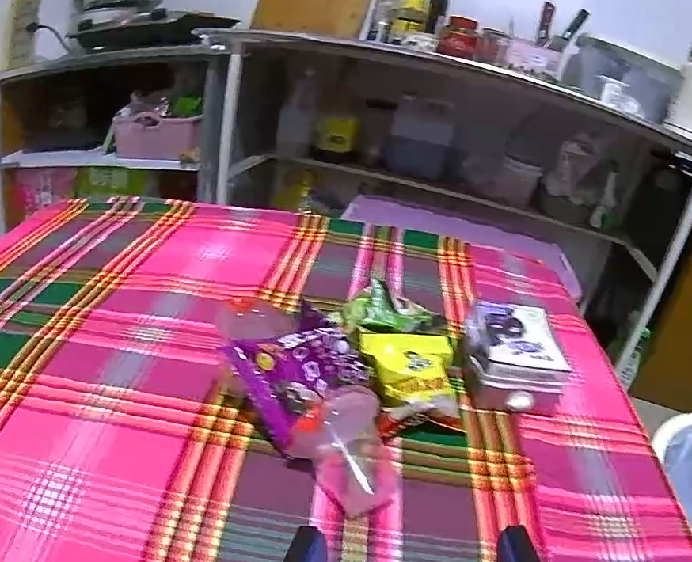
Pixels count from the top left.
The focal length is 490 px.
(1) Depth to pixel [240, 44], please. Use inches.
Solution: Roughly 36.6 inches from the viewpoint.
(2) Answer this for the image: pixel [200, 206] closer to the camera than pixel [67, 260]? Write 1 for yes and 0 for no.
Solution: 0
(3) Relative to the camera, is pixel [511, 293] nearer than pixel [184, 398]? Write 1 for yes and 0 for no.
Solution: 0
(4) What's the range from the camera to pixel [535, 164]? Use inches.
Solution: 47.8 inches from the camera.
(5) Depth of pixel [43, 250] from the viewer? Use inches.
Solution: Maybe 15.8 inches.
